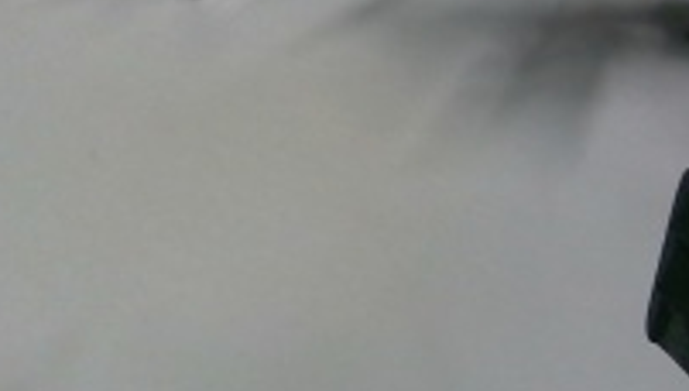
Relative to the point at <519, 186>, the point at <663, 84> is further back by 0.081m.
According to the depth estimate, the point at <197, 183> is 0.267m from the camera.
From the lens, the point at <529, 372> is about 0.221m away.
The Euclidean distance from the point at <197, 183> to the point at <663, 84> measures 0.232m.
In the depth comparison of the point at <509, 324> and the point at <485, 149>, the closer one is the point at <509, 324>.
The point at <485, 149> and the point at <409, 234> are 0.067m apart.
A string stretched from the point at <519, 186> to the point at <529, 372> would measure 0.090m.
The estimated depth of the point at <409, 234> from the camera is 0.261m.
